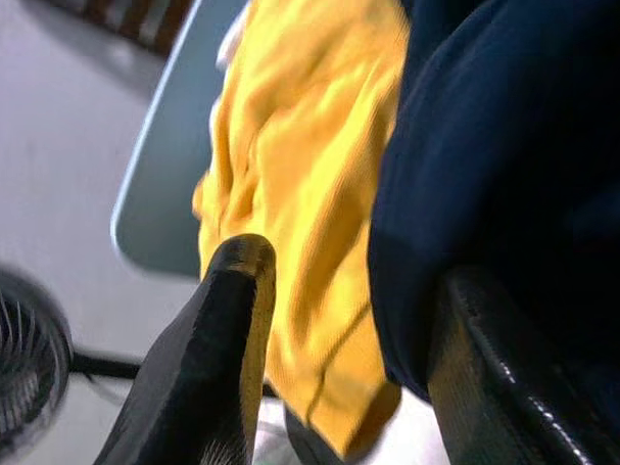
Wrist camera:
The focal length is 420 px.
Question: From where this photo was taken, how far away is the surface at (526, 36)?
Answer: Approximately 85 mm.

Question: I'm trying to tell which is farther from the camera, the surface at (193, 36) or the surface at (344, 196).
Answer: The surface at (193, 36) is further away.

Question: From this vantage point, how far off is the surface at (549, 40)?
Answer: It's about 83 mm away.

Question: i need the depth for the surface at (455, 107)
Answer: Looks like 90 mm.

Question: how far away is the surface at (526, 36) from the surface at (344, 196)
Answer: Roughly 94 mm in a straight line.

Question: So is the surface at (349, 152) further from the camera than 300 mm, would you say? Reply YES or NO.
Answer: NO

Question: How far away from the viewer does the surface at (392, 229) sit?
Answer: Estimated at 99 mm.

